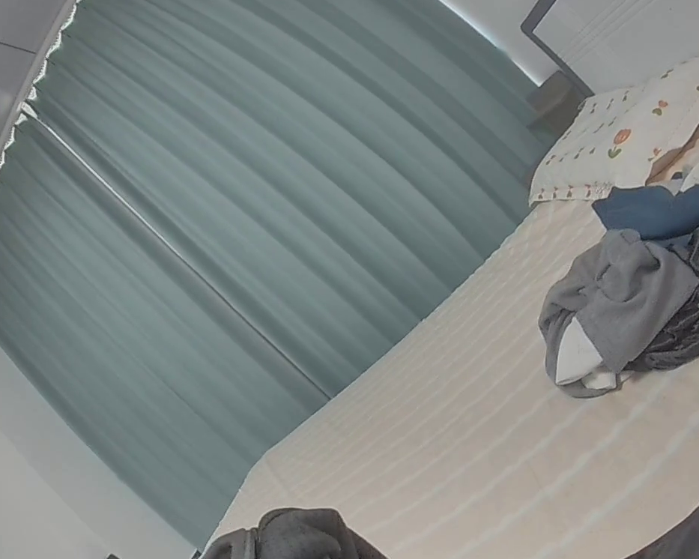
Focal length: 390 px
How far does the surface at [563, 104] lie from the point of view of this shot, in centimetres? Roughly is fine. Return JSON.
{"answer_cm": 136}
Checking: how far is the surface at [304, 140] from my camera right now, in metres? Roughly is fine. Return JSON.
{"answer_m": 1.69}
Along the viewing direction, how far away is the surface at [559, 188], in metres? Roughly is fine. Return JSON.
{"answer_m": 1.13}
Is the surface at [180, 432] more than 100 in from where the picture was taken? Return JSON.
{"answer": false}
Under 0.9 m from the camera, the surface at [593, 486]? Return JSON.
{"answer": true}
